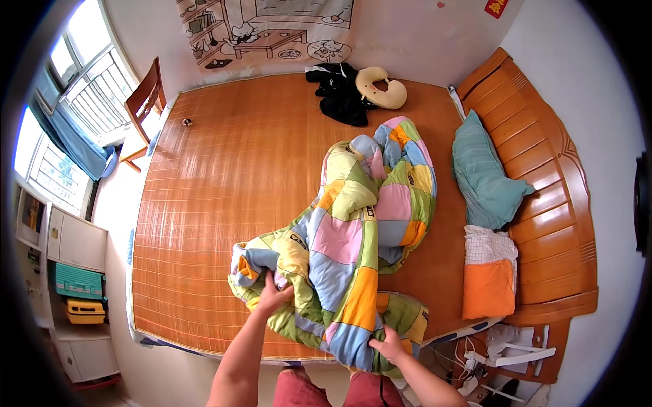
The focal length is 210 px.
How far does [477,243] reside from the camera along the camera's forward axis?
2.468 ft

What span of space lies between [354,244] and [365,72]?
100.6cm

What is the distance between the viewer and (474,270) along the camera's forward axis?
27.45 inches

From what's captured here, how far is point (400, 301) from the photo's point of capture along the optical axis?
69.1 cm

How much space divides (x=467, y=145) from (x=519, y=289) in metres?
0.835

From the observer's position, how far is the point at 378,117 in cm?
103.8

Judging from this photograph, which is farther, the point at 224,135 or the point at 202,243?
the point at 224,135

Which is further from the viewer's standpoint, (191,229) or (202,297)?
(191,229)

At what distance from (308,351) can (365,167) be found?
0.761 meters

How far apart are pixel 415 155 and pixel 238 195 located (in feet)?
2.609

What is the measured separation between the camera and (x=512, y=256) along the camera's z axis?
688 millimetres

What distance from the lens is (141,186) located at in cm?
75.7

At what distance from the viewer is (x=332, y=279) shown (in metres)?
0.493

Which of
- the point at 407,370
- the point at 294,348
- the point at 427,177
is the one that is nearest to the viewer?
the point at 407,370

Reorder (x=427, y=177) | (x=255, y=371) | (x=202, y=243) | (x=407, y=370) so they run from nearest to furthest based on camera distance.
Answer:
(x=255, y=371), (x=407, y=370), (x=202, y=243), (x=427, y=177)

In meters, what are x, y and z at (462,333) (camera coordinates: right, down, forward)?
(0.602, 0.595, 0.687)

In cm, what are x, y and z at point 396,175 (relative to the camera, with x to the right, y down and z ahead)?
(24.4, -11.1, 76.6)

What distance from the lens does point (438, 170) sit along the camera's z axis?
973 millimetres

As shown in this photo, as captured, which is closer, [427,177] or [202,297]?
[202,297]

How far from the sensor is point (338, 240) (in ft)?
1.934

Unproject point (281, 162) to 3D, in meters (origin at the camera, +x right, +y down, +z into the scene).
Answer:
(-0.224, -0.189, 0.895)

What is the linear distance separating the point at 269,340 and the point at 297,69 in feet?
4.530

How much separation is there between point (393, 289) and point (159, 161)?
127.9 centimetres
